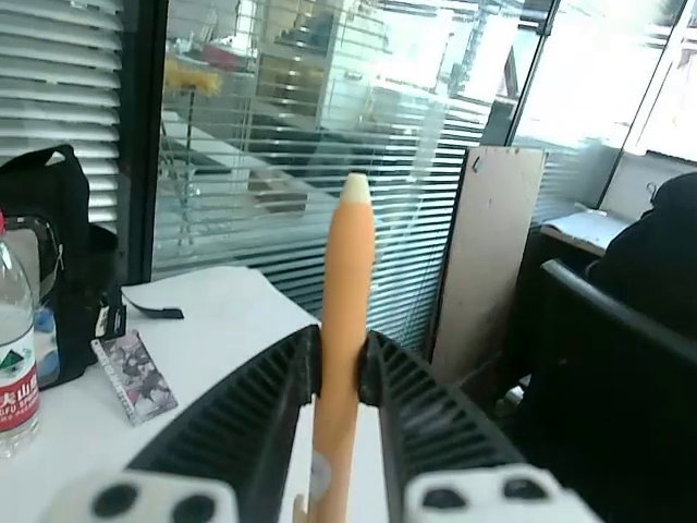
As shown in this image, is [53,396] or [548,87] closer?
[53,396]

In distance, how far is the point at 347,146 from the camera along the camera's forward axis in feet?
3.329

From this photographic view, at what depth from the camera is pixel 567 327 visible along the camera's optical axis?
25.62 inches

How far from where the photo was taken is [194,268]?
0.867 metres

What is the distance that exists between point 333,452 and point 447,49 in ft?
3.671

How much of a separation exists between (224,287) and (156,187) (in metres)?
0.183

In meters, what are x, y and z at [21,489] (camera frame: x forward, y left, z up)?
(0.401, 0.279, -0.188)

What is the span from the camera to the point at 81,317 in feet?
1.626

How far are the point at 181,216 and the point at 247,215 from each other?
0.132 meters

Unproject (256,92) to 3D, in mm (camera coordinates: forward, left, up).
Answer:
(822, 172, 284)

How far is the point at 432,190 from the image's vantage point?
1.254m

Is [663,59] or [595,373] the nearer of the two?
[595,373]

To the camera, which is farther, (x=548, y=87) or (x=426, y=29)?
(x=548, y=87)

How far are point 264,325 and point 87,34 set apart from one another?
43.1 centimetres

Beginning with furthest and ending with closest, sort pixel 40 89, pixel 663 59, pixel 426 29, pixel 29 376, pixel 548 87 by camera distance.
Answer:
pixel 663 59 → pixel 548 87 → pixel 426 29 → pixel 40 89 → pixel 29 376

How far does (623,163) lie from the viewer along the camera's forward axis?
2.107 meters

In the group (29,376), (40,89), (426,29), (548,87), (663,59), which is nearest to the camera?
(29,376)

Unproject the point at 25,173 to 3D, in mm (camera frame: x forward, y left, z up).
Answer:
(441, 300, 79)

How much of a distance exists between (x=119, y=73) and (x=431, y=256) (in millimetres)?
916

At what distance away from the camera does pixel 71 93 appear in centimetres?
61.6

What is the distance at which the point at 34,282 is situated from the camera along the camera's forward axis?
0.453m

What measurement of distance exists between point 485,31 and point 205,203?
781 mm

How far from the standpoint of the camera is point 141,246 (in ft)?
2.385
